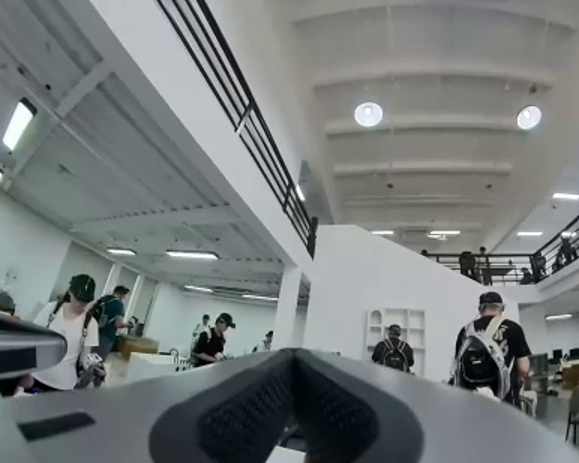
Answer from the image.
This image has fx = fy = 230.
Which is farther from the spot the photo was taken from, the surface at (360, 357) or the surface at (479, 200)?
the surface at (479, 200)
From where this photo was taken, how far away is the surface at (390, 273)?
about 4.11m
distance camera the surface at (171, 194)
about 2.86m
If I drew a straight line from the surface at (447, 232) to the surface at (356, 54), how long would it be?
about 7.45m
